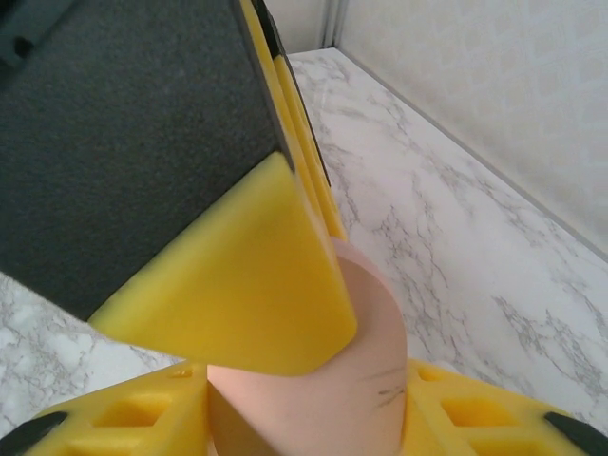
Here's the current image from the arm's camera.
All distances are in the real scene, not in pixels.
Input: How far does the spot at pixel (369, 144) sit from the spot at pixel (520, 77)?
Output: 8.5 in.
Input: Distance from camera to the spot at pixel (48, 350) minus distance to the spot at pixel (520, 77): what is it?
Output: -7.5 in.
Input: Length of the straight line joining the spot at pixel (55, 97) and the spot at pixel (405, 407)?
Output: 3.1 in.
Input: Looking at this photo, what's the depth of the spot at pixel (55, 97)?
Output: 1.7 in.
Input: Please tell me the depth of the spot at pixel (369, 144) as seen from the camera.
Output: 21.4 in.
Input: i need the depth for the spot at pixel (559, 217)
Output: 19.6 in.
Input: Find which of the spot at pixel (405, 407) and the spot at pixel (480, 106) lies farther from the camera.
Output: The spot at pixel (480, 106).
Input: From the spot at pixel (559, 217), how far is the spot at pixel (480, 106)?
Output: 7.7 in.
